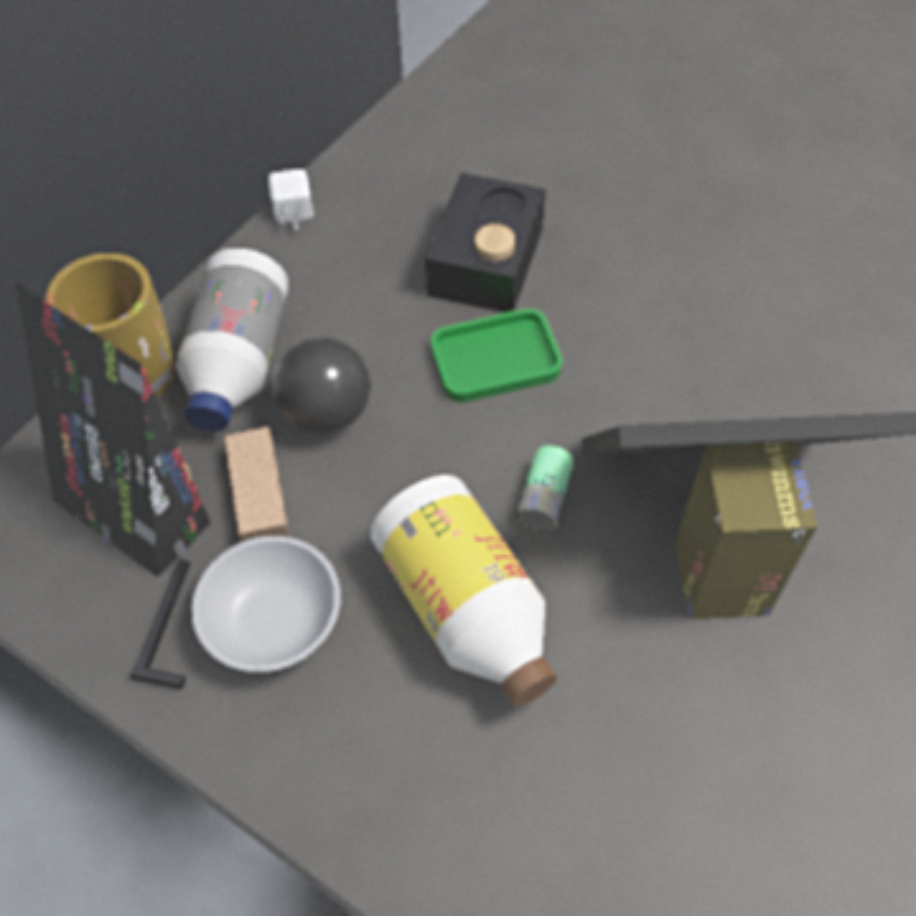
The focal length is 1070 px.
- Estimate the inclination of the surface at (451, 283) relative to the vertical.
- 0 degrees.
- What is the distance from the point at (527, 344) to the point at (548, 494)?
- 143 millimeters.
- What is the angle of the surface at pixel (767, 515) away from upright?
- 88 degrees.
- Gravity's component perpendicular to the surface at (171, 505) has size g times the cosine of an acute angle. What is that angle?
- 90 degrees.
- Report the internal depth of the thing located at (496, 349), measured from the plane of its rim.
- 9 millimeters.
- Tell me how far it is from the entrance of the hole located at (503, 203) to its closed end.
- 5 millimeters.
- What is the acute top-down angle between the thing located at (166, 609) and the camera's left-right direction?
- 78 degrees.
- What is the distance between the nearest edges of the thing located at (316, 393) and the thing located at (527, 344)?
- 54 millimeters.
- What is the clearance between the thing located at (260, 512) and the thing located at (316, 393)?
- 13 millimeters.
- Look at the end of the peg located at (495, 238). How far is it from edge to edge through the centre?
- 28 millimeters.
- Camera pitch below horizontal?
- 57 degrees.
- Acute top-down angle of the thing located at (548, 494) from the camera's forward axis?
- 19 degrees.
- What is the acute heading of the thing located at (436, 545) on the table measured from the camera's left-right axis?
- 59 degrees.
